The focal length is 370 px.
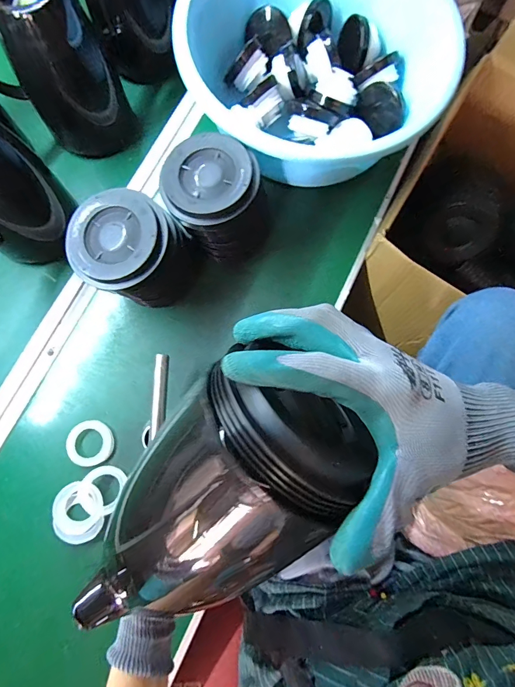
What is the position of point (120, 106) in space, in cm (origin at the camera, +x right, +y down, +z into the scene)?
(-20.5, -35.5, 54.8)

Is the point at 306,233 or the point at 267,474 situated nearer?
the point at 267,474

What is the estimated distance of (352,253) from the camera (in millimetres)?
601

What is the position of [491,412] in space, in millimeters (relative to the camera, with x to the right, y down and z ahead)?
(139, 41, 218)

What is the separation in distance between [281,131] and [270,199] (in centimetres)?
10.5

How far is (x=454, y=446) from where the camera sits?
0.670 ft

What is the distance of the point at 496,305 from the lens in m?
0.419

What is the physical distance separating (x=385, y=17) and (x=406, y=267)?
16.02 inches

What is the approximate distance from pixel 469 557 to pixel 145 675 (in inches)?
13.41

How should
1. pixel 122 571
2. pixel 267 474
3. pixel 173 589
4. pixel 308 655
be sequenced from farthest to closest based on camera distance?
pixel 308 655
pixel 173 589
pixel 122 571
pixel 267 474

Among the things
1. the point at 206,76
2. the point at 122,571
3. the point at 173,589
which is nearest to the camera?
the point at 122,571

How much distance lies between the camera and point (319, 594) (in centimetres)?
39.4

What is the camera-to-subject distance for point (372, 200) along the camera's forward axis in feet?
1.957

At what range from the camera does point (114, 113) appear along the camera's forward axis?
0.550 metres

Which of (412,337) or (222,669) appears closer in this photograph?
(222,669)

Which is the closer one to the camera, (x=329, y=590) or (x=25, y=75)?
(x=329, y=590)

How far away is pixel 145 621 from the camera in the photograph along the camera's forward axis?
0.300 m

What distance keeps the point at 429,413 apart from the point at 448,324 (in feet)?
0.973

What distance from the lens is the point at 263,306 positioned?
0.545m

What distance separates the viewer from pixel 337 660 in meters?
0.359

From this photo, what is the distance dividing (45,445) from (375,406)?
1.527 ft

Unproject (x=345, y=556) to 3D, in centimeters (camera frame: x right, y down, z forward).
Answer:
(4.4, 10.6, 18.2)

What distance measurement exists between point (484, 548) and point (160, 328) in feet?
1.589
